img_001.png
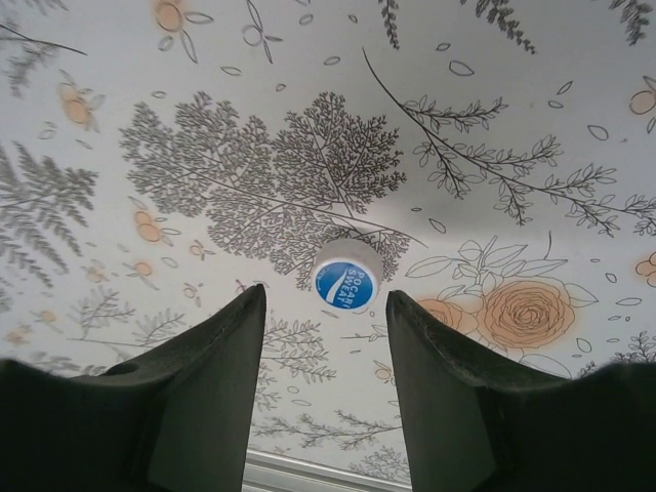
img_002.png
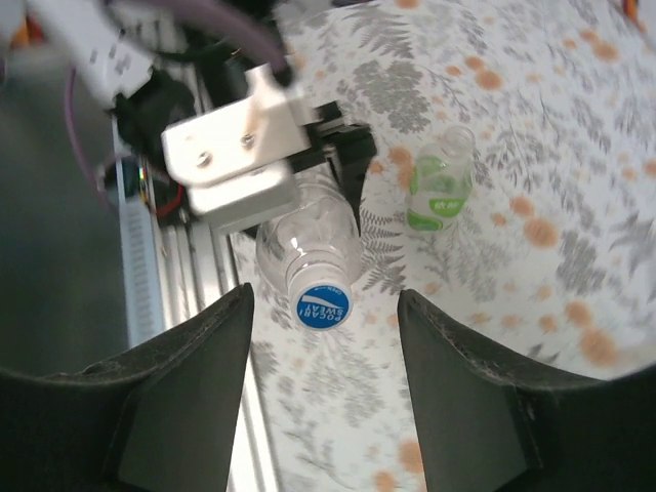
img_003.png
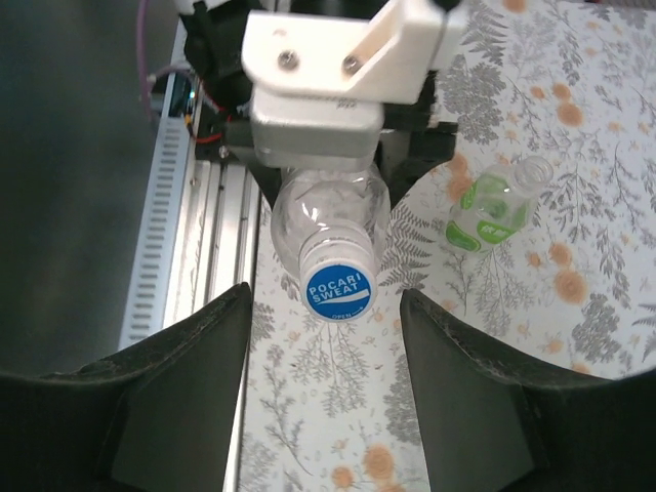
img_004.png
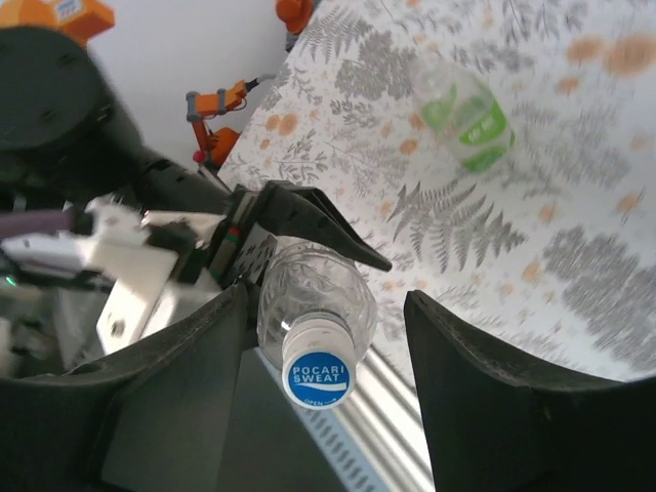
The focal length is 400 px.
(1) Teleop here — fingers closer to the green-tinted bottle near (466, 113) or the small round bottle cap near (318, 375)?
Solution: small round bottle cap
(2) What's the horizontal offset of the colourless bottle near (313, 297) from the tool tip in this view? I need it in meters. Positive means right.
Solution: -0.006
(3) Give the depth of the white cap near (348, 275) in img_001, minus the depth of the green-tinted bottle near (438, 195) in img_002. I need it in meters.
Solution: -0.250
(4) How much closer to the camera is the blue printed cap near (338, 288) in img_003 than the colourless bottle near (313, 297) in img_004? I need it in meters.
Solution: 0.041
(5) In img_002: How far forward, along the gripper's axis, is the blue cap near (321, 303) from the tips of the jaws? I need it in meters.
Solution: 0.017
